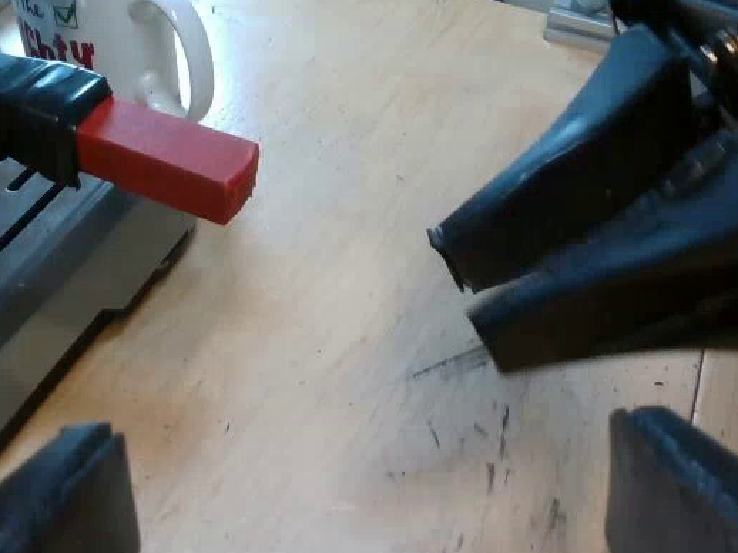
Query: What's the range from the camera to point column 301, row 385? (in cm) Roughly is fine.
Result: 37
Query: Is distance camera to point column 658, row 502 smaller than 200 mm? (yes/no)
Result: Yes
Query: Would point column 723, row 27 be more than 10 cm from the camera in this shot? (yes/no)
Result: Yes
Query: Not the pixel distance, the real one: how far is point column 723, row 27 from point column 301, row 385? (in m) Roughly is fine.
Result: 0.22
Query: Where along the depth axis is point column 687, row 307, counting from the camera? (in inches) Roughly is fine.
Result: 7
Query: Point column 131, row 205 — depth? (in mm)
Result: 363
